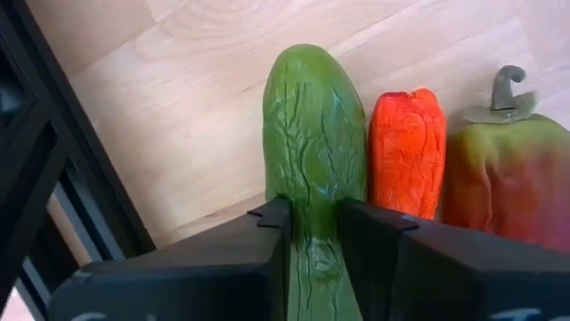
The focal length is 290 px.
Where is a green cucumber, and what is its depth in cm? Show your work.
Location: (313, 134)
Endpoints: (264, 182), (366, 182)
Apparent size = 366 - 264 = 102 px
True size ≈ 3.6 cm
Distance from the camera = focal length · true size / apparent size = 290 · 3.6 / 102 = 10.2 cm
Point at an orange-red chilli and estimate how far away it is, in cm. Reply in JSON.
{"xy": [405, 149], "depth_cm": 10.2}
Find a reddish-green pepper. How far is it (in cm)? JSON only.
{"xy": [508, 169], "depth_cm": 10.2}
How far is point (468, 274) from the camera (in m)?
0.040
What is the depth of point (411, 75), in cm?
11.8
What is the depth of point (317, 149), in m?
0.094
